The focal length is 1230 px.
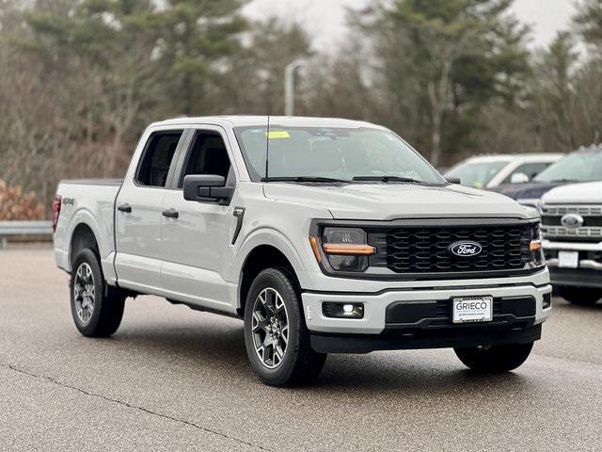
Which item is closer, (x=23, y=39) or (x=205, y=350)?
(x=205, y=350)

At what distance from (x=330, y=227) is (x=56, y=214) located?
15.6 feet

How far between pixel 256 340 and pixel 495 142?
2024 inches

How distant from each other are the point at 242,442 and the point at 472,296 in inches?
81.2

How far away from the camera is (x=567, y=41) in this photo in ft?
160

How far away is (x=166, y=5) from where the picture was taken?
58.3 metres

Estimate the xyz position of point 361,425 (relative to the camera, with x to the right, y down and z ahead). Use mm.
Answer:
(358, 1173, 7234)

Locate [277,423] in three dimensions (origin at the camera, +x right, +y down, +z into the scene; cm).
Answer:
(-14, 117, 727)

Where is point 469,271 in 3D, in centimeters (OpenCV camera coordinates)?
(113, 30, 818)

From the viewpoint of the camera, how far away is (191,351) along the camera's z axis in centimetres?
1038

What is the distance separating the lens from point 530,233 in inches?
339

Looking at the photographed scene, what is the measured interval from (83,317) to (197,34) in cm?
4783

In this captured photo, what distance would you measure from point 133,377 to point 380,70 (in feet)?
179

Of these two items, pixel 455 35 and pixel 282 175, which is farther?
pixel 455 35

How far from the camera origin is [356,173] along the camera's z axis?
9.24m

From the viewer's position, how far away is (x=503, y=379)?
8.89 m

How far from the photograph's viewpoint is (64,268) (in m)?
11.8

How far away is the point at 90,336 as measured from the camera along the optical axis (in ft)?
36.5

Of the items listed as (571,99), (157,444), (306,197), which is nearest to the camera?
(157,444)

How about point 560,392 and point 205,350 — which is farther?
point 205,350

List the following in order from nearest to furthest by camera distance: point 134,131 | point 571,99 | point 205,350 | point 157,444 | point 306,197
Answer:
1. point 157,444
2. point 306,197
3. point 205,350
4. point 571,99
5. point 134,131

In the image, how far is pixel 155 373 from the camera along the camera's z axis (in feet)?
30.0

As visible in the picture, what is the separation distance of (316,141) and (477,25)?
155 feet
